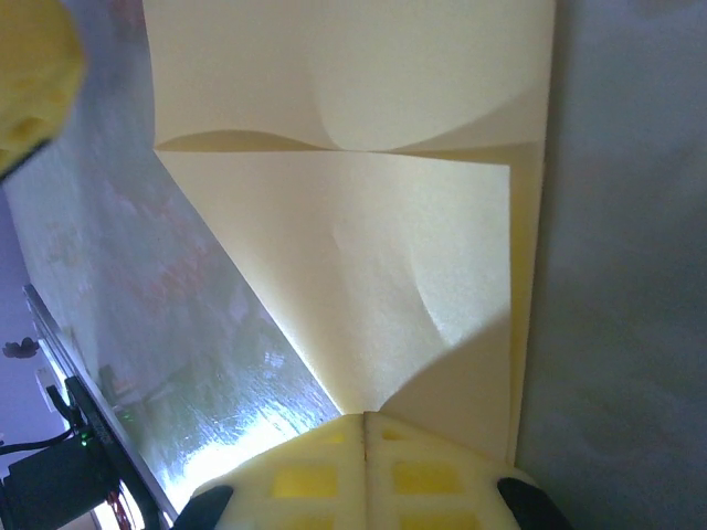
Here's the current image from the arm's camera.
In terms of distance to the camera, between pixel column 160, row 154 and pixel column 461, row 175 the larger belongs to pixel column 160, row 154.
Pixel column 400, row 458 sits 2.8 in from the camera.
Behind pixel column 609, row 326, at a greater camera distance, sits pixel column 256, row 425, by 3.3 in.
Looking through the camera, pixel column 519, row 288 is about 2.4 in away.
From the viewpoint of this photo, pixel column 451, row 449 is 2.9 in away.
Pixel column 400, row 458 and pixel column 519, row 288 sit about 1.4 in from each other.
